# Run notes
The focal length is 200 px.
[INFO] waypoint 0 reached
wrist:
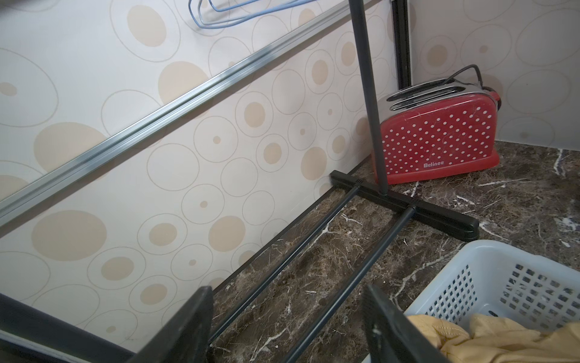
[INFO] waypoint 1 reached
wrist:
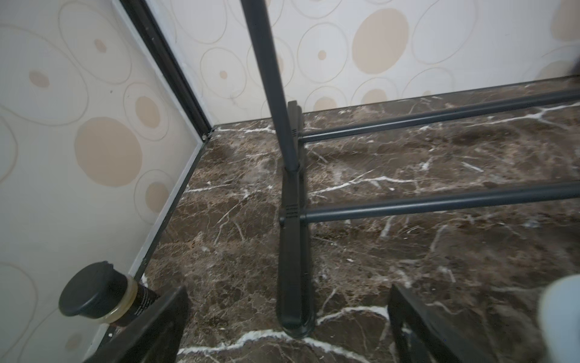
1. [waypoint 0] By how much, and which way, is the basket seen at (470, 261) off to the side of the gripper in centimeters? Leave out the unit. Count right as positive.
+27.0
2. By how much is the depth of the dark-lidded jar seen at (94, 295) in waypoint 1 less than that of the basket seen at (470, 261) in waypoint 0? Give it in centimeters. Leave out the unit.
13.0
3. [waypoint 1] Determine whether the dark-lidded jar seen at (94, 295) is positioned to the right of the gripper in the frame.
No
